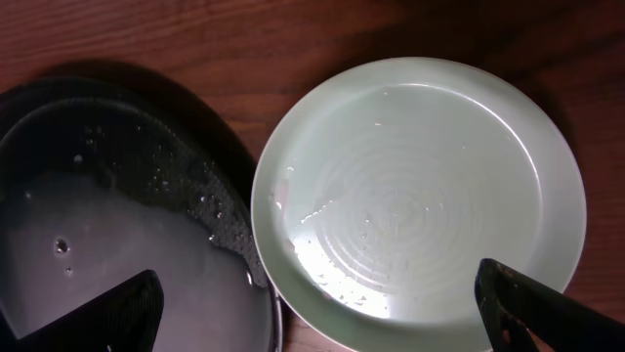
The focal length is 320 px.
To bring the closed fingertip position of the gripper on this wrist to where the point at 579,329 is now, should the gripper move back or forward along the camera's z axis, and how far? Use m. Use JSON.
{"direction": "back", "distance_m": 0.036}

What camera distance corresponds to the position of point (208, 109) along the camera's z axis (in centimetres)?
23.8

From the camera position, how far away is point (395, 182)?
20.5cm

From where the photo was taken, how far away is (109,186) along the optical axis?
0.271m

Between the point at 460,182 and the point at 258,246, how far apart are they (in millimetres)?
136

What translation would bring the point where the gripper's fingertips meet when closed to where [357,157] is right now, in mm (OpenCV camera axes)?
(32, -46, 113)

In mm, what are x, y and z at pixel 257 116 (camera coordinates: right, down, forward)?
(-38, -42, 229)

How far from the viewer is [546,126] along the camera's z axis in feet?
0.549

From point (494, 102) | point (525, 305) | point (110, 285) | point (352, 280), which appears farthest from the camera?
point (110, 285)

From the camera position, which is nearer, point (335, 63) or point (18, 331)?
point (335, 63)

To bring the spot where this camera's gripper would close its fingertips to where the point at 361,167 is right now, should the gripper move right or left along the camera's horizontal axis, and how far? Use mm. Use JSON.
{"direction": "right", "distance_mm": 34}

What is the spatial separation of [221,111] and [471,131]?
17.0cm

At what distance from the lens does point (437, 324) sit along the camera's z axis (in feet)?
0.700

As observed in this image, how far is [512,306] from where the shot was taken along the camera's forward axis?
0.078m

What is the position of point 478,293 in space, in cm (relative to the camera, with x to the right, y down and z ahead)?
(5.1, 3.6, 9.5)

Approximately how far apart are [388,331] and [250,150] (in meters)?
0.162

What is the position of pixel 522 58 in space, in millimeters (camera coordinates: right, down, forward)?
(122, -67, 179)

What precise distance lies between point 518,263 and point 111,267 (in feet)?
1.068

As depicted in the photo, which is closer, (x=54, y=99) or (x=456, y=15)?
(x=456, y=15)

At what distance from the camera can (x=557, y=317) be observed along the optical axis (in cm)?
6.4

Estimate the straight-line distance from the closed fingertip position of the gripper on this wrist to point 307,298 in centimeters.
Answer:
14.0

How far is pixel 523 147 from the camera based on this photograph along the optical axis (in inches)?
7.03

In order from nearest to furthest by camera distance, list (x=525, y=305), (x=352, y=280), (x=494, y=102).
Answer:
(x=525, y=305) → (x=494, y=102) → (x=352, y=280)

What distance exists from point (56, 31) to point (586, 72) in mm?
380

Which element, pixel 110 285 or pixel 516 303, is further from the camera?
pixel 110 285

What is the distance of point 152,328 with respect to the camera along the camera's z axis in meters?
0.091

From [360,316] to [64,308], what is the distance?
0.298 meters
